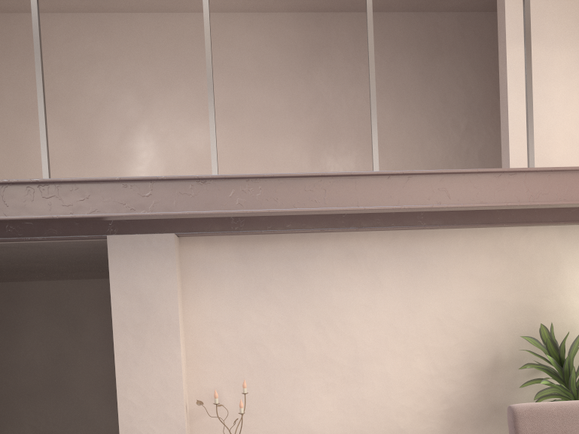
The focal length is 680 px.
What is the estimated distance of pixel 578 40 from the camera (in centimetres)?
483

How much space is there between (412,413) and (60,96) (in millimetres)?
4214

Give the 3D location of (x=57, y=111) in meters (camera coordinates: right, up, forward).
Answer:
(-2.00, 0.86, 6.50)

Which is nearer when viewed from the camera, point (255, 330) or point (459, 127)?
point (255, 330)

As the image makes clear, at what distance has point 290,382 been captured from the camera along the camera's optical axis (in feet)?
14.2

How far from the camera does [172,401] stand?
162 inches

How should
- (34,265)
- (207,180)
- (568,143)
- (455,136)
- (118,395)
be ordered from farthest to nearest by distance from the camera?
(455,136) → (34,265) → (568,143) → (118,395) → (207,180)

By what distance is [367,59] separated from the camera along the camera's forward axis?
6612 millimetres

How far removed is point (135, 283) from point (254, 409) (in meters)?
1.07

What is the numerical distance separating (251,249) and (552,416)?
2.12m

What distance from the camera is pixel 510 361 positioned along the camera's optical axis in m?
4.35

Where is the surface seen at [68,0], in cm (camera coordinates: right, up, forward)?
(-182, 173, 644)

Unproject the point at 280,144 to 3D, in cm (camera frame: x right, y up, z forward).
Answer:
(-7, 62, 647)

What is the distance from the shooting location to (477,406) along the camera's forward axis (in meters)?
4.29

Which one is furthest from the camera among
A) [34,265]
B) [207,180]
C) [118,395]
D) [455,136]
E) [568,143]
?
[455,136]

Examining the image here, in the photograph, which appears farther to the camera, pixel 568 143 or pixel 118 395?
pixel 568 143

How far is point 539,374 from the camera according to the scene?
434 cm

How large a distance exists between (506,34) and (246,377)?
2849 millimetres

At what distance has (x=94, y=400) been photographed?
261 inches

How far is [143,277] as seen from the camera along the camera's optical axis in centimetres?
425

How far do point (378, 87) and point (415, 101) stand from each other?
0.36m

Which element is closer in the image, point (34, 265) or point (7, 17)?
point (34, 265)

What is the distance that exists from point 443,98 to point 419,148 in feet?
1.66
